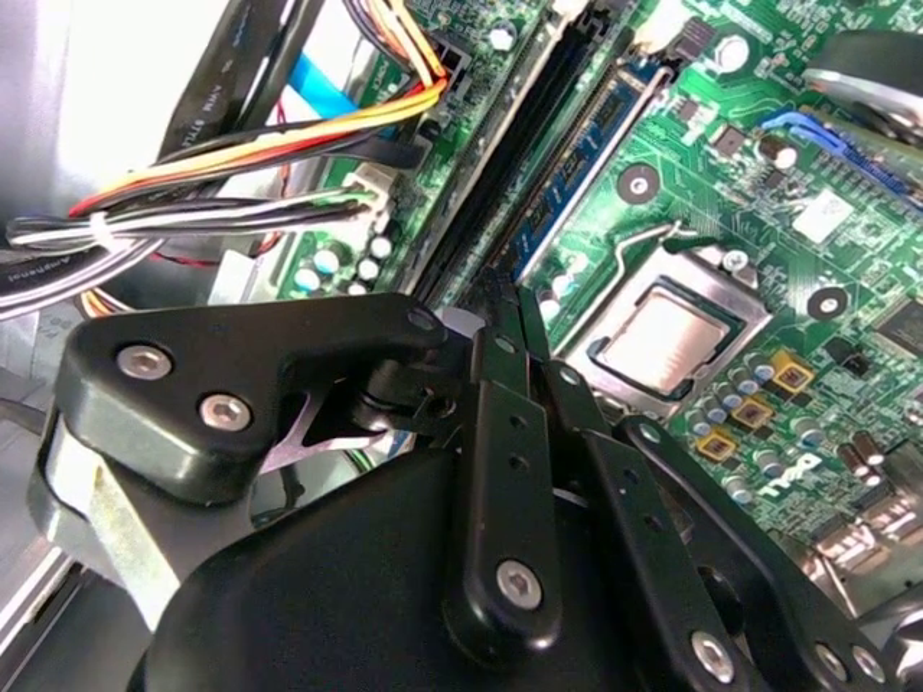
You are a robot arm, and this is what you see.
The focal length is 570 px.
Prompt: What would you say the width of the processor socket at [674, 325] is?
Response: Roughly 5.5 cm.

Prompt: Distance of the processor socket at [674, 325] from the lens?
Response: Roughly 18.2 cm.

